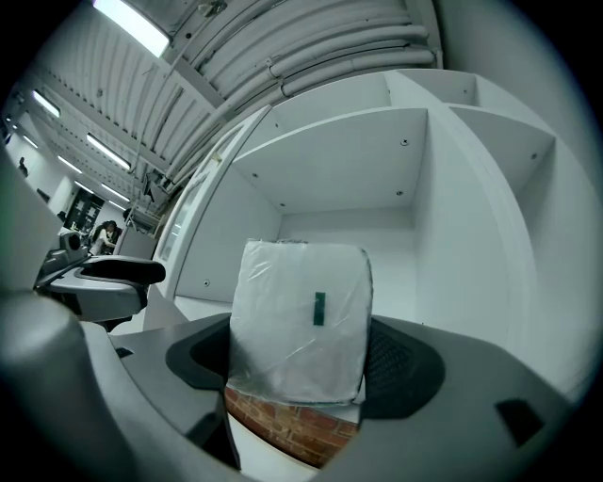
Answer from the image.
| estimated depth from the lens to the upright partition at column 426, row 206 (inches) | 8 |
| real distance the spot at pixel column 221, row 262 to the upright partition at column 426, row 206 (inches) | 16 |
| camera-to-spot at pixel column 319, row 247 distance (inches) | 3 |
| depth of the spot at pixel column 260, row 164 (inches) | 12 |
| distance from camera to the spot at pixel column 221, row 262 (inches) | 12 |
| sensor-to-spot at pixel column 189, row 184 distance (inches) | 16 |
